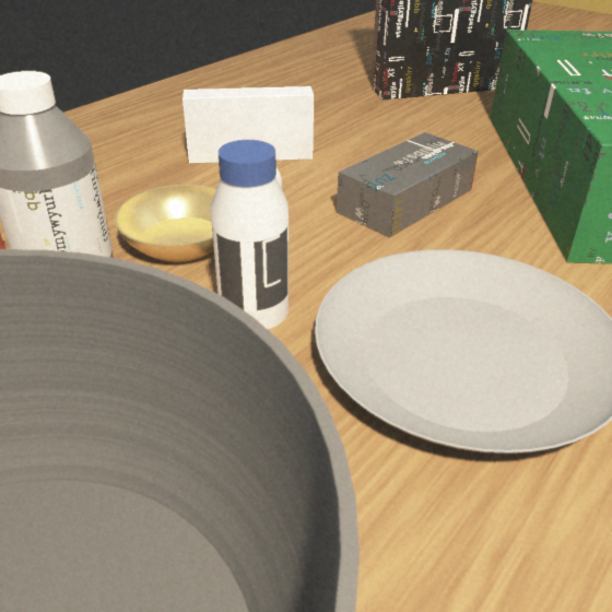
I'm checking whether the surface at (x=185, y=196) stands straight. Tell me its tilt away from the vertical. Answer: about 28°
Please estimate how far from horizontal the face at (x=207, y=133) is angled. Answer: about 90°
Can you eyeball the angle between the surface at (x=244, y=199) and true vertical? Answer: about 22°
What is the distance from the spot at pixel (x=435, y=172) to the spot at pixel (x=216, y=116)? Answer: about 18.8 cm
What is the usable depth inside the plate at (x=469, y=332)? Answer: about 1.7 cm
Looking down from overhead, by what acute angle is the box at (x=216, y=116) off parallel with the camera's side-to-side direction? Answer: about 6°
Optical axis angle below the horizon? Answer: about 37°
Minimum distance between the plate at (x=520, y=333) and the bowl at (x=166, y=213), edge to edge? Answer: about 8.7 cm
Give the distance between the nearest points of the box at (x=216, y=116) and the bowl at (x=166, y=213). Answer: about 8.7 cm
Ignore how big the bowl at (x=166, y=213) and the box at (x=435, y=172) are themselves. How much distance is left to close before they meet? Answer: about 7.7 cm
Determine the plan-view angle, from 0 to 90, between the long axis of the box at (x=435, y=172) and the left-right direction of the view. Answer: about 46°
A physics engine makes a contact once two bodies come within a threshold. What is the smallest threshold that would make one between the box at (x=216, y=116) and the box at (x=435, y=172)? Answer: about 7.9 cm
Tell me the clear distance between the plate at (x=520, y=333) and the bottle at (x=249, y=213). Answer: about 2.3 cm
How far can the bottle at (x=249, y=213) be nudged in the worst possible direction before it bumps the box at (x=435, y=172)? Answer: about 10.3 cm
